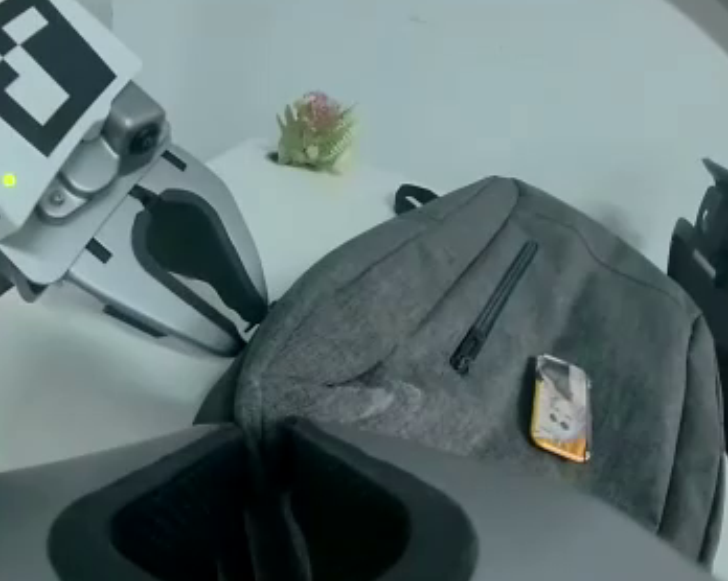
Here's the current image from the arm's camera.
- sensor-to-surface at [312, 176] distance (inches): 18
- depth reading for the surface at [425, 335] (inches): 8
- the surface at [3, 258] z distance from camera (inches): 3
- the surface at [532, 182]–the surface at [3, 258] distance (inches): 35
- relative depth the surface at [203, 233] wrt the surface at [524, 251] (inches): -5
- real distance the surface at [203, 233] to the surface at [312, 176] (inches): 13
